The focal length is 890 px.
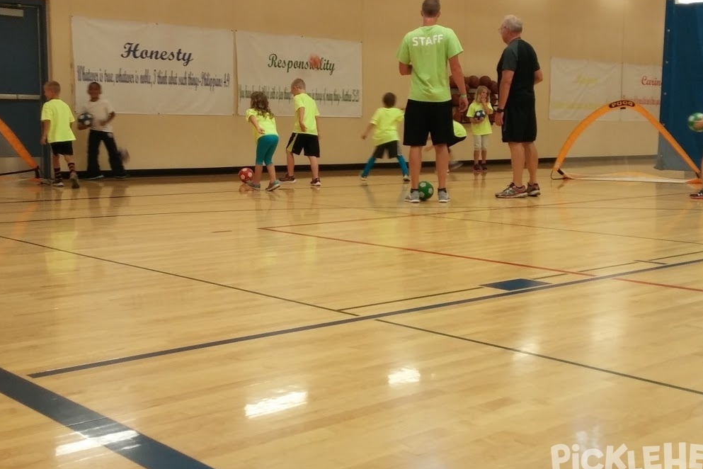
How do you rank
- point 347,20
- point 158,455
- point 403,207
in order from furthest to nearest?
point 347,20 > point 403,207 > point 158,455

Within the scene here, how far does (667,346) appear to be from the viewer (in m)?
3.01

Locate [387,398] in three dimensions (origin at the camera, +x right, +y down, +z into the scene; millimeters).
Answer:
(100, 455, 2476)

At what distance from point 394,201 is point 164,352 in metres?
6.04

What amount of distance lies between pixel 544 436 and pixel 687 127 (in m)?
12.1

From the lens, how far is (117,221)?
7.00m

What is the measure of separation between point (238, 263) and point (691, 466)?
3.20 m

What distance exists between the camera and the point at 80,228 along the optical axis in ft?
21.2

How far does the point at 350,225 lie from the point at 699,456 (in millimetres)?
4802

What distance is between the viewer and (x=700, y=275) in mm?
4435

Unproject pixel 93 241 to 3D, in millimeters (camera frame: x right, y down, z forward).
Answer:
(-1651, 42, 5763)

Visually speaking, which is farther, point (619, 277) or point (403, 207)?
point (403, 207)

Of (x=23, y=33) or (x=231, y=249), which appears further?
(x=23, y=33)

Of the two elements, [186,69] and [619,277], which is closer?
[619,277]

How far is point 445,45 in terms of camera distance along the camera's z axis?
7990 mm

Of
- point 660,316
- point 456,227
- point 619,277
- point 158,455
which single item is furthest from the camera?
point 456,227

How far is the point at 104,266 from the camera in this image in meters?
4.71

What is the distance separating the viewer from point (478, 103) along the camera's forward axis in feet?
48.4

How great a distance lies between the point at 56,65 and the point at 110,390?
1084cm

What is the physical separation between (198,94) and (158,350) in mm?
11272

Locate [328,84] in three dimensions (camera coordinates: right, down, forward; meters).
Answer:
(-0.39, -2.58, 15.34)

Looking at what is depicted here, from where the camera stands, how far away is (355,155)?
52.2ft

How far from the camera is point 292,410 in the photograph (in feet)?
7.81
